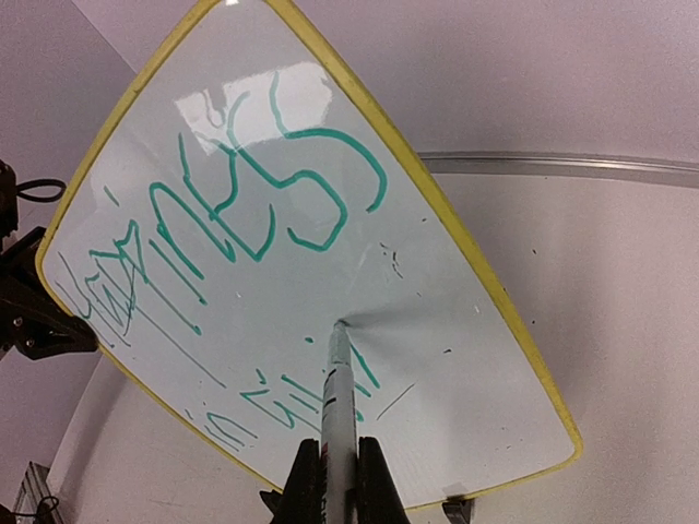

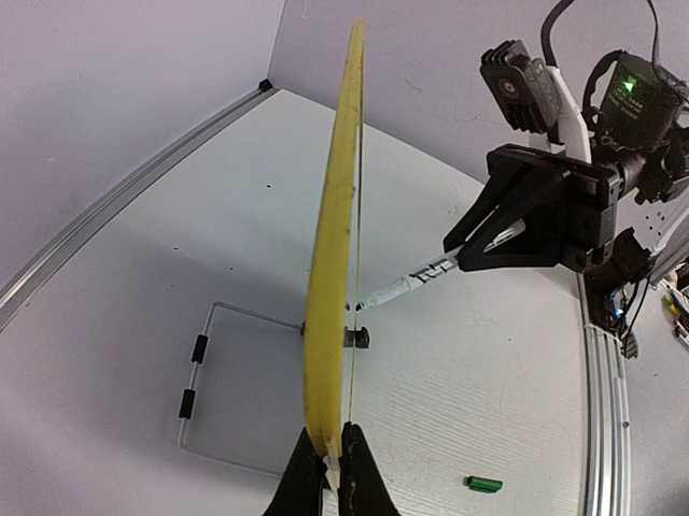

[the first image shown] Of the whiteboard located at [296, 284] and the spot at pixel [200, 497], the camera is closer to the whiteboard located at [296, 284].
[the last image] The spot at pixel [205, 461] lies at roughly 11 inches from the camera.
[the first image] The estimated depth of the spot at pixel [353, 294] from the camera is 6 inches.
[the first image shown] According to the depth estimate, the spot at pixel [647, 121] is 11 inches from the camera.
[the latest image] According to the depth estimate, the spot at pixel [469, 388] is 15 inches from the camera.
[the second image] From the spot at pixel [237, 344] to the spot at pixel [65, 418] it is 8 inches.
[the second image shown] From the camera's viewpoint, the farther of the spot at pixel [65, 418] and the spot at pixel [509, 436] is the spot at pixel [509, 436].
